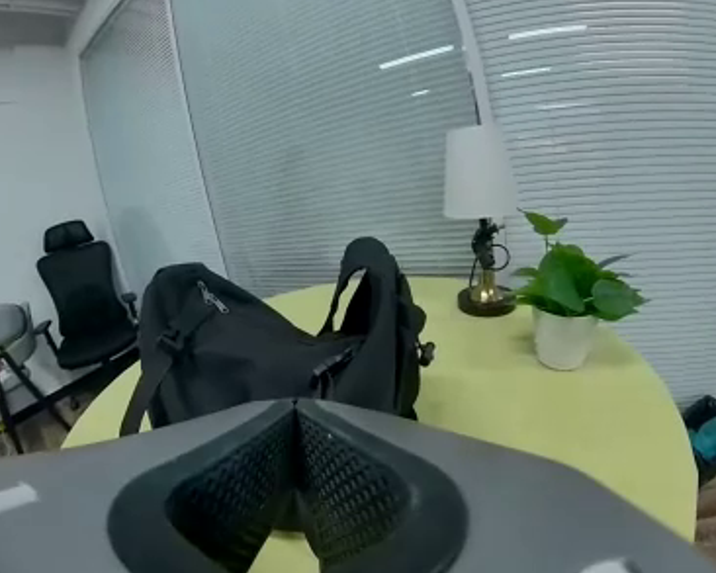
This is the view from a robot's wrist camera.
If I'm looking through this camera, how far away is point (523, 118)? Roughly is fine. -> Point (523, 118) sits 68 cm from the camera.
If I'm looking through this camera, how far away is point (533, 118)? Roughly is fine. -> Point (533, 118) sits 67 cm from the camera.
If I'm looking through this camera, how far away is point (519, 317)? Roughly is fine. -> Point (519, 317) sits 62 cm from the camera.
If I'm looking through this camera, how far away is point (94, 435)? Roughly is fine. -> Point (94, 435) sits 36 cm from the camera.
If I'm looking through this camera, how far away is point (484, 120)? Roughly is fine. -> Point (484, 120) sits 71 cm from the camera.
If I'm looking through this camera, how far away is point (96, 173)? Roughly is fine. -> Point (96, 173) sits 142 cm from the camera.
